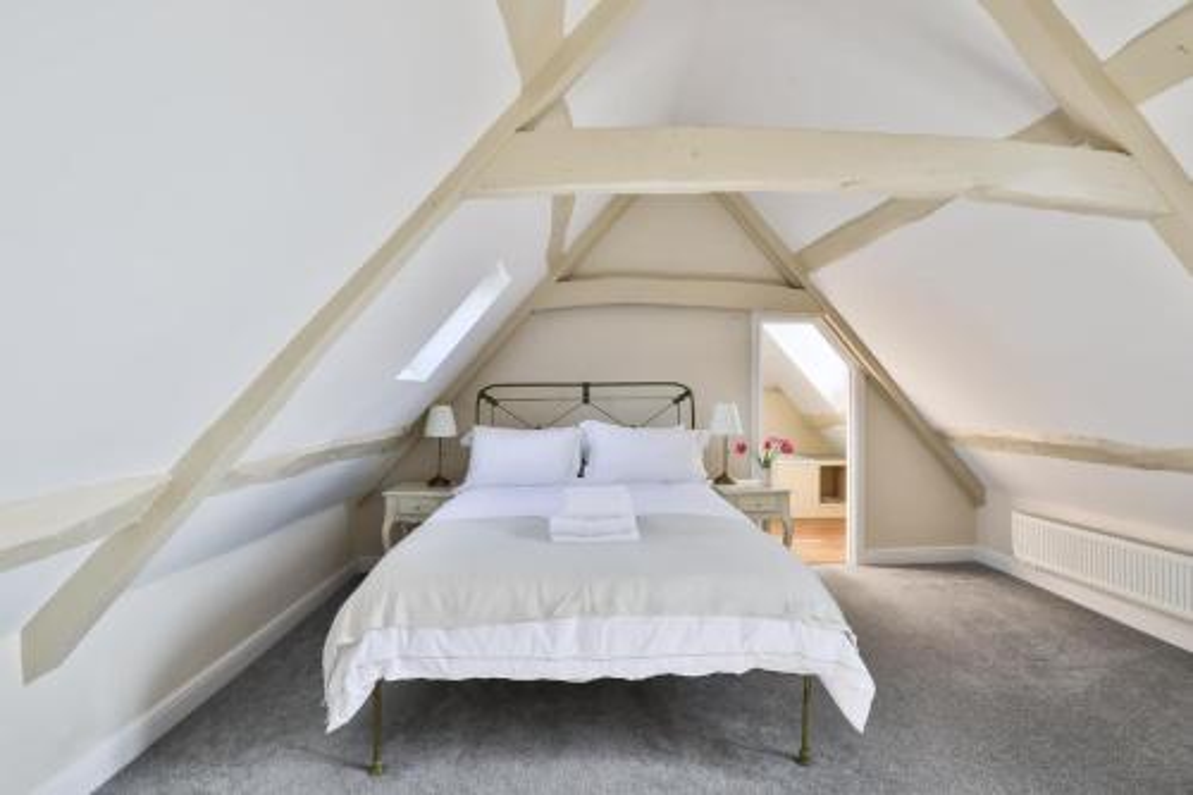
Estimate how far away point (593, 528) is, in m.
2.316
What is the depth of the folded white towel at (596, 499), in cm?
244.5
